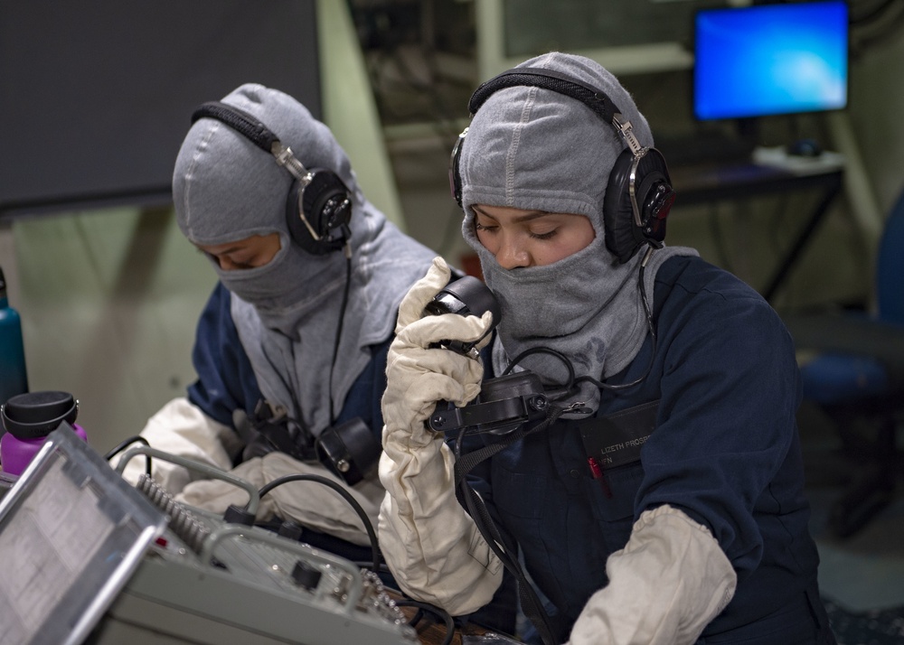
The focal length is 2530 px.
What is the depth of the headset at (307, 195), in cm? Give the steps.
Edges: (214, 102), (342, 249)
Actual size ~ 20.1 cm
Apparent size = sqrt((342 - 214)**2 + (249 - 102)**2) = 195 px
Distance = focal length * actual size / apparent size = 2530 * 20.1 / 195 = 260.8 cm
